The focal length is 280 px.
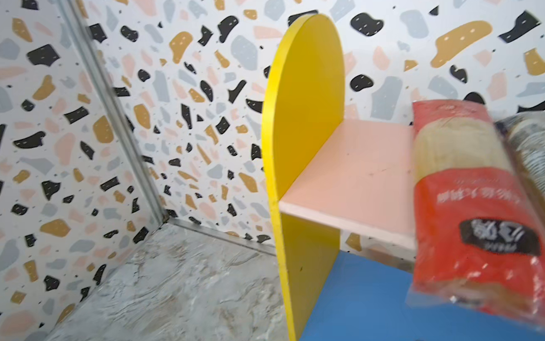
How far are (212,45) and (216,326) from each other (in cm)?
55.1

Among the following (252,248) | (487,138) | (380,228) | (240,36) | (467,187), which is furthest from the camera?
(252,248)

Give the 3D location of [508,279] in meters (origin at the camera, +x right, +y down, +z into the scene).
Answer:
(0.129, 0.056, 0.142)

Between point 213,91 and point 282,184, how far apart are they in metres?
0.419

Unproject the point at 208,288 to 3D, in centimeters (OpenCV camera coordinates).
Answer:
(-16.0, 27.8, 69.0)

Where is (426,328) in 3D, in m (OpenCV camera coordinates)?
(0.236, 0.227, 0.399)

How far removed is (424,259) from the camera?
16.9 centimetres

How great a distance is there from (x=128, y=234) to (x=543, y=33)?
1002 mm

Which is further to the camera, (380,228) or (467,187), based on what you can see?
(380,228)

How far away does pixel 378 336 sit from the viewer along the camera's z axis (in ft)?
1.313

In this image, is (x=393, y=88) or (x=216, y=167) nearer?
(x=393, y=88)

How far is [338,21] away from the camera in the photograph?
0.459 meters

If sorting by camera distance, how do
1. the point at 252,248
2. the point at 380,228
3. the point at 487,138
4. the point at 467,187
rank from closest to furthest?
1. the point at 467,187
2. the point at 380,228
3. the point at 487,138
4. the point at 252,248

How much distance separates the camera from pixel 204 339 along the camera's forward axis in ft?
1.904

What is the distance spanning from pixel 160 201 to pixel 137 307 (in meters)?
0.341

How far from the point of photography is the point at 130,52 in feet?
2.212

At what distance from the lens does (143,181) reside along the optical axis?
87.8 centimetres

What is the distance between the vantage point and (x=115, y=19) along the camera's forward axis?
648mm

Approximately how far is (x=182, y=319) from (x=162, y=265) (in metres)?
0.189

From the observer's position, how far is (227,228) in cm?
85.4

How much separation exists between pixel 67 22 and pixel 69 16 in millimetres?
15

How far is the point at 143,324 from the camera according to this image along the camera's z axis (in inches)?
24.78

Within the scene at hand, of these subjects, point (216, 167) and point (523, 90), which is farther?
point (216, 167)
